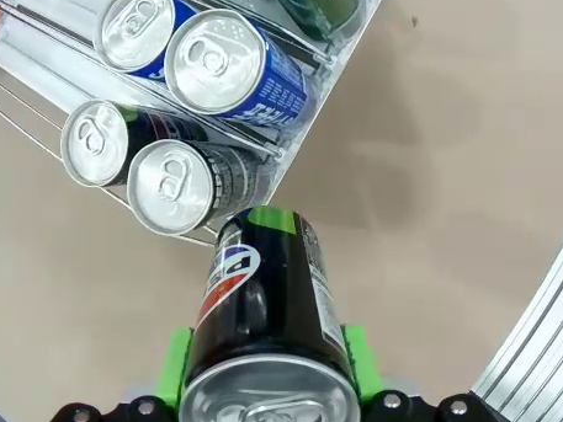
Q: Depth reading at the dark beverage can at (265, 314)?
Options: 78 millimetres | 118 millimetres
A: 118 millimetres
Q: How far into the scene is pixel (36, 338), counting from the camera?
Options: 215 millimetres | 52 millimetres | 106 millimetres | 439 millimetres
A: 439 millimetres
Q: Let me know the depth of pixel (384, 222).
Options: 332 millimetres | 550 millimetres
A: 332 millimetres
